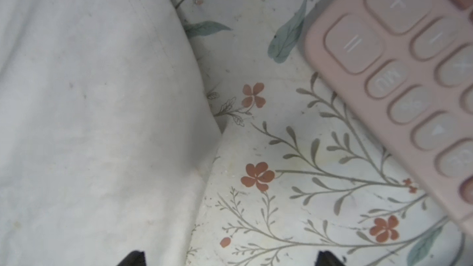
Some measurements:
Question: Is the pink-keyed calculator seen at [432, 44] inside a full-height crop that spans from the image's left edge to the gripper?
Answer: No.

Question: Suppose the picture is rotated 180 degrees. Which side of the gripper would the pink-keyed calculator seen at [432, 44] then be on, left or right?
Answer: Left.

